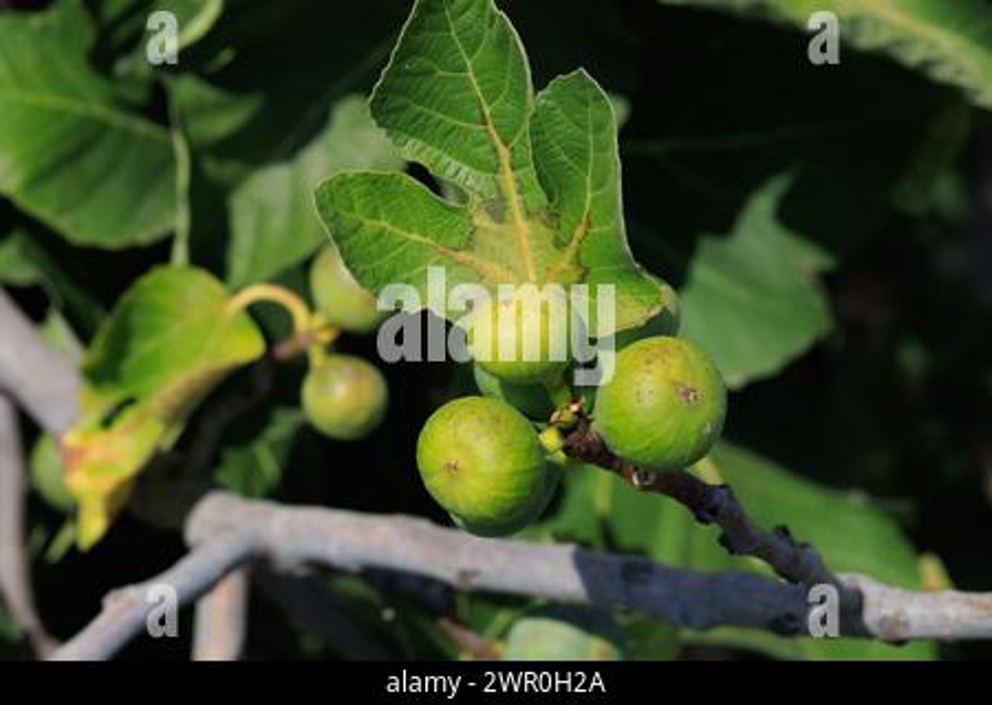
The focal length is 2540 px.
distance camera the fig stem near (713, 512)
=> approx. 0.568 m
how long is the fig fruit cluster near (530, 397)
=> approx. 0.066 m
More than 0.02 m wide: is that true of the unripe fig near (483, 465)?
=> yes
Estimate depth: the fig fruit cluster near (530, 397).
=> approx. 0.559 m
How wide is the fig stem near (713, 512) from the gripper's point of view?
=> approx. 0.009 m
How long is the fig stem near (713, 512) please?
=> approx. 0.075 m
